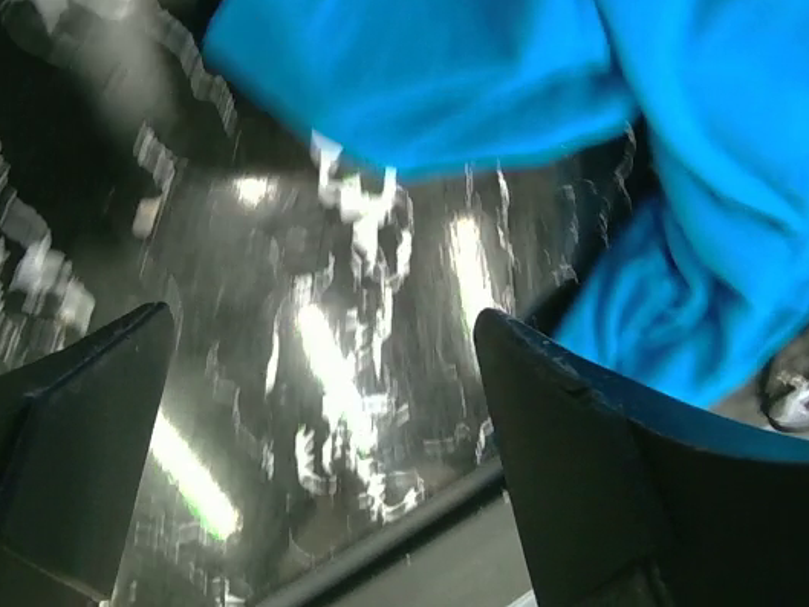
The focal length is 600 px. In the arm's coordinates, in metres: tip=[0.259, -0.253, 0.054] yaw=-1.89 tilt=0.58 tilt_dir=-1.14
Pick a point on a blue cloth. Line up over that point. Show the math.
Blue cloth: at (442, 22)
Where the gripper would land: (264, 248)
Error right in the image ≈ 0.042 m
Error up in the image ≈ 0.068 m
Image right, in the arm's axes = (cos(yaw), sin(yaw)) = (cos(-1.89), sin(-1.89)) = (-0.314, -0.949)
Image up, in the arm's axes = (-sin(yaw), cos(yaw)) = (0.949, -0.314)
Move = error right * image right + error up * image up = 0.042 * (-0.314, -0.949) + 0.068 * (0.949, -0.314) = (0.051, -0.061) m
Target = tip + move = (0.259, -0.253) + (0.051, -0.061) = (0.310, -0.314) m
Length of the move = sqrt(0.051^2 + (-0.061)^2) = 0.080 m
Lined up before moving (within 0.02 m)? 0.080 >= 0.02, so no
